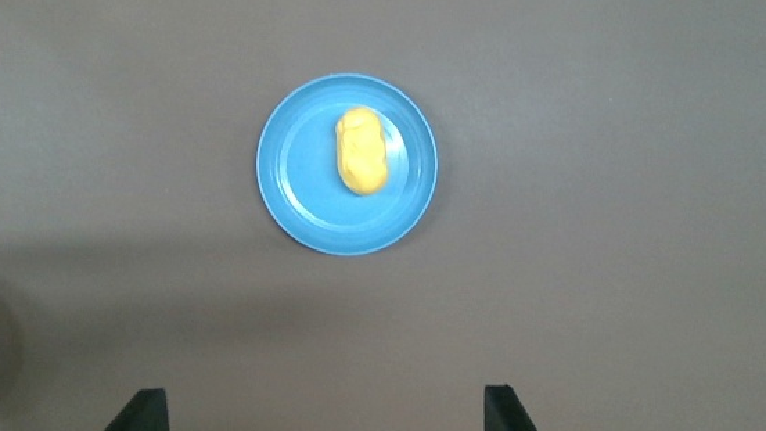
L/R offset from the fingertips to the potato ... Right 13 millimeters
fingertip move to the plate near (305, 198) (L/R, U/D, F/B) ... Left 49 millimeters, up 10 millimeters, forward 443 millimeters
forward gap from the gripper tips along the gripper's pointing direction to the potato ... 397 millimeters
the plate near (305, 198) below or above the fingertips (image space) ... Above
